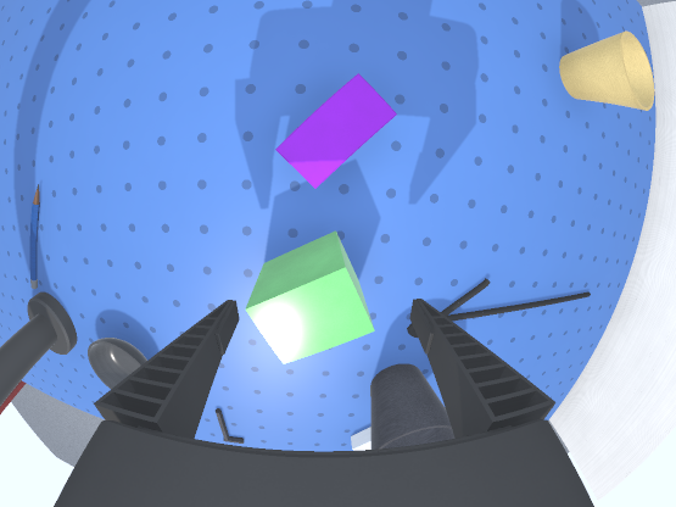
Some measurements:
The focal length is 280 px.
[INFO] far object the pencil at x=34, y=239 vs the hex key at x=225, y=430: hex key
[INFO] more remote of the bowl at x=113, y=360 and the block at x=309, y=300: bowl
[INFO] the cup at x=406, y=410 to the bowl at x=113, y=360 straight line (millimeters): 334
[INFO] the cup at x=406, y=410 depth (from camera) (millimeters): 212
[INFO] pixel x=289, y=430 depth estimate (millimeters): 311
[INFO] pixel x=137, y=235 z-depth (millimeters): 207
